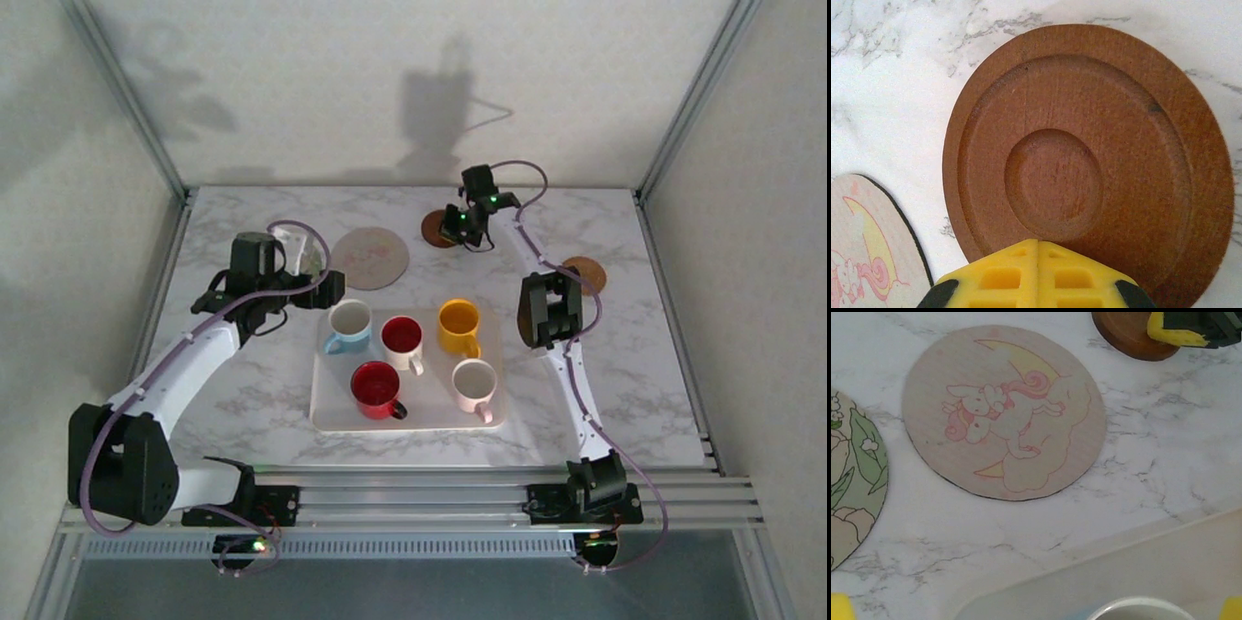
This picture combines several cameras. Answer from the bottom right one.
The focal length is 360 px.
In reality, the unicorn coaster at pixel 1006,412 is 0.18 m wide.
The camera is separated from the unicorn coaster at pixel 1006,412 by 0.31 m.
